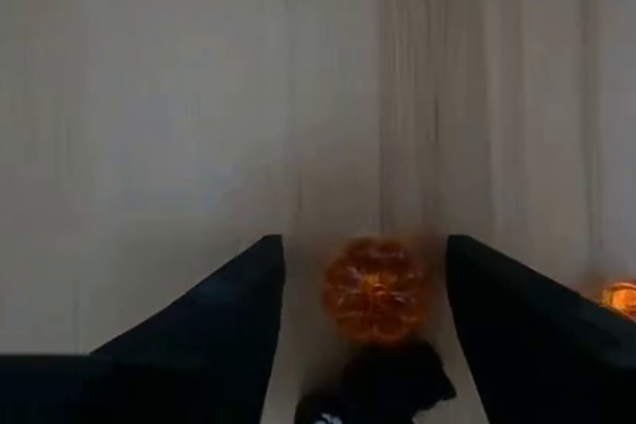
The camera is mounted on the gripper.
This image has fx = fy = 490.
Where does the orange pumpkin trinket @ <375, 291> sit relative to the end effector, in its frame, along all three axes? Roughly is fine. right 1 mm, down 2 mm, back 12 mm
